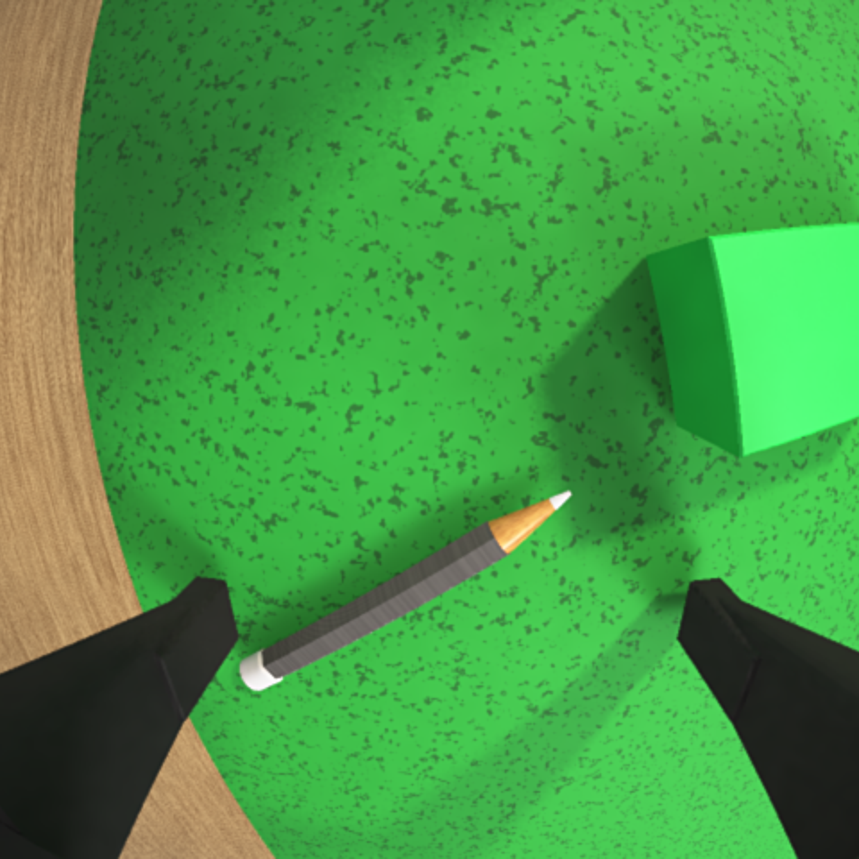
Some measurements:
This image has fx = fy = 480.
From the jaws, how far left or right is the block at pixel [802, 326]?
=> 6.0 cm to the right
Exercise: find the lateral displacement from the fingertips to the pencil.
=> 1.3 cm to the left
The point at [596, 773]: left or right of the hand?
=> right
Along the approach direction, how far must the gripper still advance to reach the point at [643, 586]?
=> 0.6 cm
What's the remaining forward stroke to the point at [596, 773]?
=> 0.7 cm
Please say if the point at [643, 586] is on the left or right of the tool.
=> right
